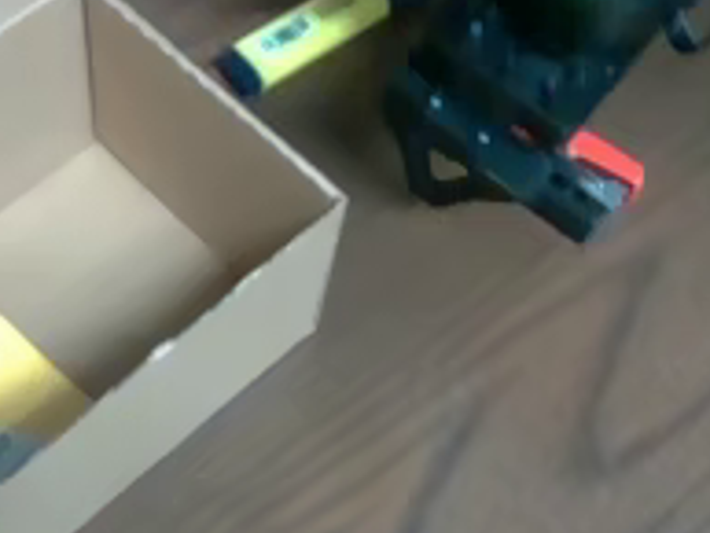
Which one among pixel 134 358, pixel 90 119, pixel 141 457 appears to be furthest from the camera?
pixel 90 119

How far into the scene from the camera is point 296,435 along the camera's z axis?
464mm

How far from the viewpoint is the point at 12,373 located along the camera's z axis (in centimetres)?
44.5

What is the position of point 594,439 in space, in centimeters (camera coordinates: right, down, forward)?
(9.1, 6.8, 48.3)

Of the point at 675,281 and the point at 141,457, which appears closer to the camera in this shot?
the point at 141,457

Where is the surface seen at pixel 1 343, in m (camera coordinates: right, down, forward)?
(-0.138, 0.030, 0.451)

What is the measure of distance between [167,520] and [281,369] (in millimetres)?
77

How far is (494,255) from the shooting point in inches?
20.41

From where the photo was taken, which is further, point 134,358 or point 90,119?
point 90,119

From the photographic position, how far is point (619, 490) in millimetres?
474

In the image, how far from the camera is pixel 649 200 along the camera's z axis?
1.783 ft

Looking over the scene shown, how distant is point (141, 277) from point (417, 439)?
129mm

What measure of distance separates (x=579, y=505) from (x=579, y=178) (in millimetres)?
138

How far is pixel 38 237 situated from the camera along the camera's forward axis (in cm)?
49.0

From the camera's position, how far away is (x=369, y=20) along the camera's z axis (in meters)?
0.557

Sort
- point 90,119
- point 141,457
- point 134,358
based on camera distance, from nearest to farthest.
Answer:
point 141,457
point 134,358
point 90,119

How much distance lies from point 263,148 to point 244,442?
0.117m

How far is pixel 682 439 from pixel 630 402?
0.078 feet

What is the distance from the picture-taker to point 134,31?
430 mm

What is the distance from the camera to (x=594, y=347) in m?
0.504

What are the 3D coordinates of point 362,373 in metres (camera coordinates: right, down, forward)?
(0.001, 0.043, 0.482)

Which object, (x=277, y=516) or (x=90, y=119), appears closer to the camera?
(x=277, y=516)

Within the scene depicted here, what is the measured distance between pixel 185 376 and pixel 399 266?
0.133m
